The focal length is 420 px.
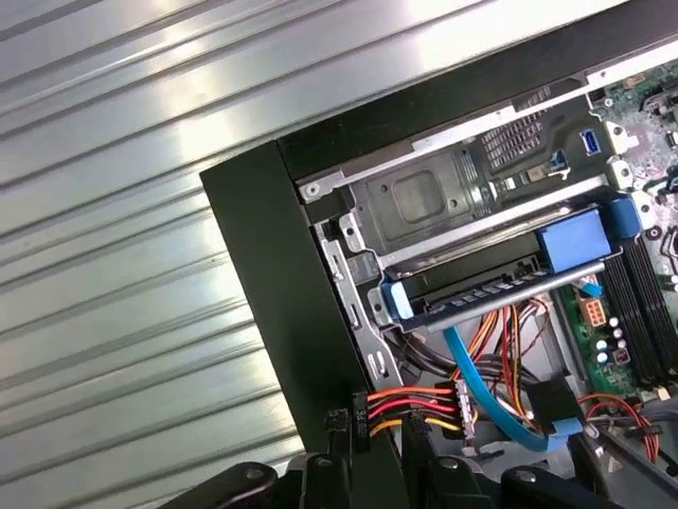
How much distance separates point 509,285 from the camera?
0.202 meters

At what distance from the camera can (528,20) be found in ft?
1.118

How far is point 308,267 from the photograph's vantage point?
17.9 centimetres

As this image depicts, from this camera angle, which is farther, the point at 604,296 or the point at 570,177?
the point at 604,296

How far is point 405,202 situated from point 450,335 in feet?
0.462

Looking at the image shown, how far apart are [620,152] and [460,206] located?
163 mm

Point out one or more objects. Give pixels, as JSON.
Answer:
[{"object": "blue flat cable", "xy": [482, 387]}]

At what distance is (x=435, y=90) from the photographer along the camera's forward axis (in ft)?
0.564

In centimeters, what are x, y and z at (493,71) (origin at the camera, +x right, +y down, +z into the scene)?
(6.4, -7.7, 17.1)

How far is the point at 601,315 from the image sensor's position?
1.060 ft

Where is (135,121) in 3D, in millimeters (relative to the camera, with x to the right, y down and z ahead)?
(-175, -119, 358)

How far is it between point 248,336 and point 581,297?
273 millimetres

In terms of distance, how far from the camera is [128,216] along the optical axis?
1.190 feet

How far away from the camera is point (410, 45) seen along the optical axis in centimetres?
34.5

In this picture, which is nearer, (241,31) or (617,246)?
(617,246)

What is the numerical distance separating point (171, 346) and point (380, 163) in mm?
275

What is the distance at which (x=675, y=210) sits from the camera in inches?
12.90

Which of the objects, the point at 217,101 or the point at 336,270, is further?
the point at 217,101
